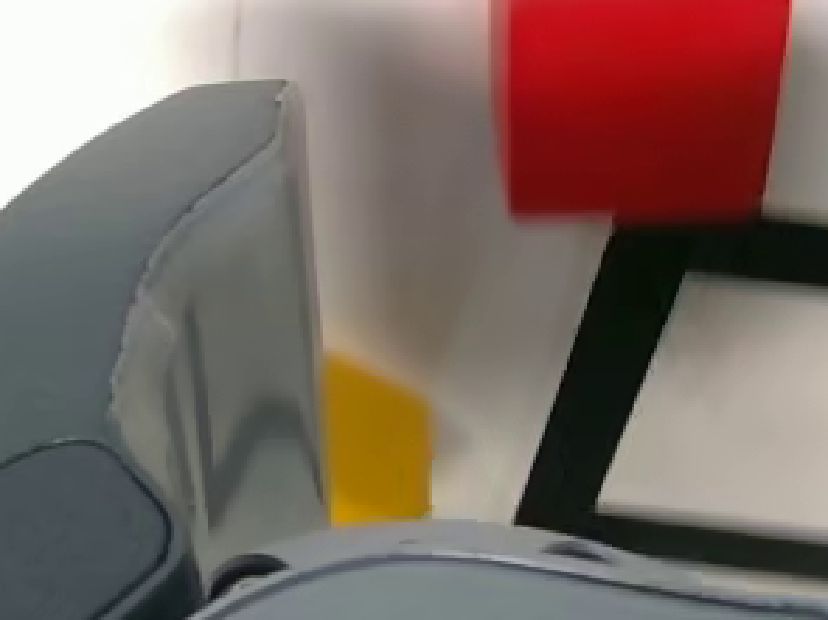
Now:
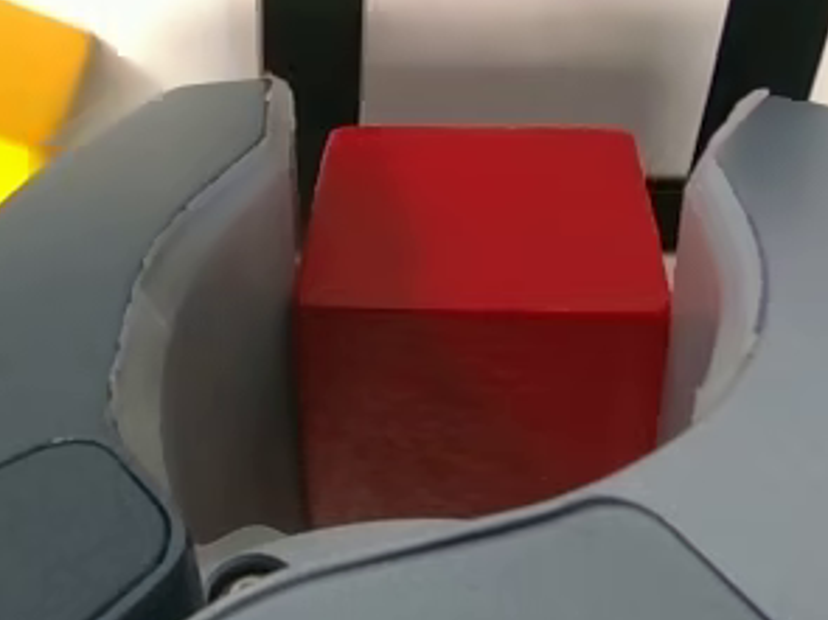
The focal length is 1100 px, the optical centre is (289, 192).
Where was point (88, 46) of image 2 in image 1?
[433, 412]
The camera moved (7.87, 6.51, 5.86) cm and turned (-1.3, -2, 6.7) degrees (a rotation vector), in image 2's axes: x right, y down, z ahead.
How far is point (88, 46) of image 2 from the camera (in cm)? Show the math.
Match in image 1: (433, 412)
Lens distortion: small
Without the rotation = (433, 412) rotated by (1.3, 2, -6.7) degrees = (495, 367)
Disparity in x = 495 - 88 = 407 px
Pixels from centre = 495 - 289 = 206 px
Depth = (focal length * move right - pixels from centre * move ahead) / disparity = (1100 * 7.87 - 206 * 5.86) / 407 = (8657 - 1207.16) / 407 = 7449.84 / 407 = 18.3 cm
